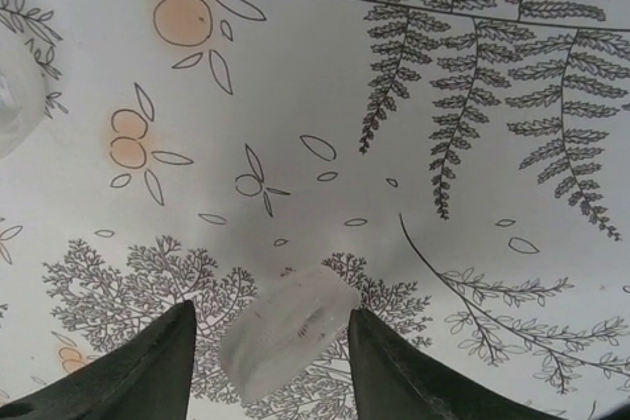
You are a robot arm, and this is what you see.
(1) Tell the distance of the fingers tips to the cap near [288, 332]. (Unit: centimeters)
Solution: My estimate: 0.7 cm.
